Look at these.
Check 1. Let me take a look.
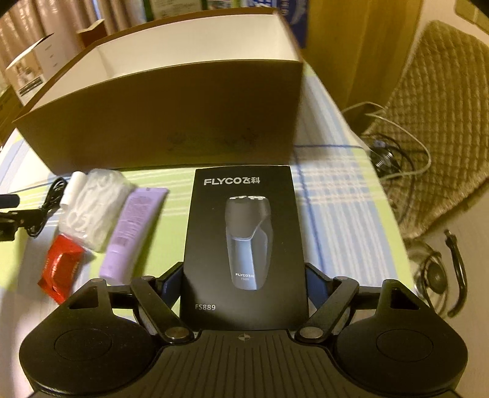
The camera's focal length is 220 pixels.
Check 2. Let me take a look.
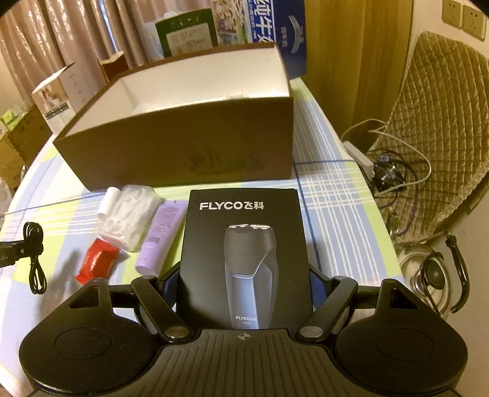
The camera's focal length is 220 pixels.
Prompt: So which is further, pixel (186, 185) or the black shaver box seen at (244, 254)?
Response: pixel (186, 185)

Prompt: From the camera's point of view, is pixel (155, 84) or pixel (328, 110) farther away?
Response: pixel (328, 110)

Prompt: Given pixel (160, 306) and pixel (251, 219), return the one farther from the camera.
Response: pixel (251, 219)

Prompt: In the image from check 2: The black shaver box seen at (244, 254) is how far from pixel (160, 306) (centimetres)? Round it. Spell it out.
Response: six centimetres

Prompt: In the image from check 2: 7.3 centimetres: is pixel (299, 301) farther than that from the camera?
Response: yes

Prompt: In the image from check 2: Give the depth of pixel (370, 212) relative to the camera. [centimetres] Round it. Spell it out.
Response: twenty-five centimetres

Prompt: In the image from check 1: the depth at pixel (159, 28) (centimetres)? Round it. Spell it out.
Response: twenty-eight centimetres

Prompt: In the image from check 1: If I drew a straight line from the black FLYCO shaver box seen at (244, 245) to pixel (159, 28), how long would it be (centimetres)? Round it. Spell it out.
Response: thirty-nine centimetres

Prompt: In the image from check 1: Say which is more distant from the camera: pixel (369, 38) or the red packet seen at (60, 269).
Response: pixel (369, 38)

